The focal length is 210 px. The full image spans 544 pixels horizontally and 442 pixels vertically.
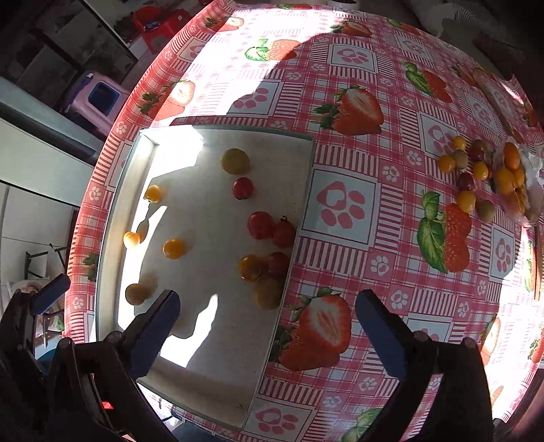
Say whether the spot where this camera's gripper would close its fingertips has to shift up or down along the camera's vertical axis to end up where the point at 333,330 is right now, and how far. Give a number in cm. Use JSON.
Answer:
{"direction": "down", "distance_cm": 5.3}

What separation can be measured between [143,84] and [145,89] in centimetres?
1.0

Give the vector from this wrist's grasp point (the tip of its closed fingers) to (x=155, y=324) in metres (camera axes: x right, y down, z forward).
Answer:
(-0.051, 0.005, -0.051)

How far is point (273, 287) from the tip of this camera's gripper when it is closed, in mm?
36

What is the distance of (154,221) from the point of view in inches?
8.44

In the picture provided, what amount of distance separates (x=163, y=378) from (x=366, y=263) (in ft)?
0.84

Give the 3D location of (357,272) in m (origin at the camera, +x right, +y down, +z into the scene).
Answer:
(0.081, 0.037, 0.174)

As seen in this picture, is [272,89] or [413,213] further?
[272,89]

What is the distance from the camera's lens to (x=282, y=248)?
0.18 meters

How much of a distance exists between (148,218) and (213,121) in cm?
13.9

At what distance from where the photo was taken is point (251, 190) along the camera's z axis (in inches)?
7.44

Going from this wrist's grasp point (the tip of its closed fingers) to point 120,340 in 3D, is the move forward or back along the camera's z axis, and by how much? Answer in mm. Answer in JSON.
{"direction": "back", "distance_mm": 70}

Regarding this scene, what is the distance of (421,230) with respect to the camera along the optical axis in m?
0.17

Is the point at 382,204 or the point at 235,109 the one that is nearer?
the point at 382,204

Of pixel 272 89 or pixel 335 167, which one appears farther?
pixel 272 89

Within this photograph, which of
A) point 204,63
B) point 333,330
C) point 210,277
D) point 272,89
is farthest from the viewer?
point 204,63

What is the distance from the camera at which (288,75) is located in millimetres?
219

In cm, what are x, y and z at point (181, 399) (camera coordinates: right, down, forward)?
(-9.1, 17.9, 15.7)

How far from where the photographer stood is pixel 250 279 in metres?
0.17

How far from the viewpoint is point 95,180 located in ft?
0.62

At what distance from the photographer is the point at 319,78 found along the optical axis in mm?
211

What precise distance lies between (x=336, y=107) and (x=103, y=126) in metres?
1.40

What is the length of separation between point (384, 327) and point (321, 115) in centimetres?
21.5

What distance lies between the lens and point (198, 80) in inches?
9.67

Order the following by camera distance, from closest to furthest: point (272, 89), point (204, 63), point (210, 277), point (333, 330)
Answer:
point (333, 330), point (210, 277), point (272, 89), point (204, 63)

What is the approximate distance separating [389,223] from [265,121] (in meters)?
0.17

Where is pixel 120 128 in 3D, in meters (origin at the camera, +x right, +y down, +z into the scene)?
(-0.193, -0.137, 0.201)
